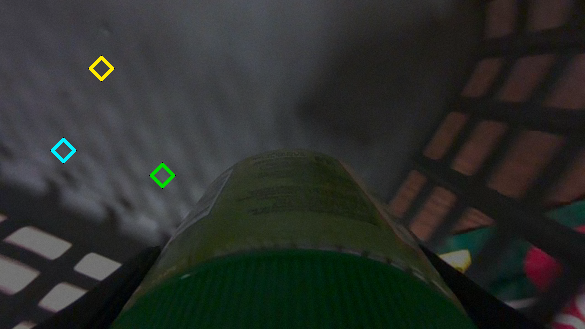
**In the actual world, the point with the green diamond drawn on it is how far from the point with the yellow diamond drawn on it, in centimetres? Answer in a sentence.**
I get 6.6 cm.

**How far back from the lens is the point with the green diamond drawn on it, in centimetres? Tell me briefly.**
About 17.6 cm from the camera.

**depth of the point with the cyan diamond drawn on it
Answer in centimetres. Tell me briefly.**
About 16.8 cm.

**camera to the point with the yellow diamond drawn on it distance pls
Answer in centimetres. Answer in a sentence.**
The camera is 15.7 cm from the point with the yellow diamond drawn on it.

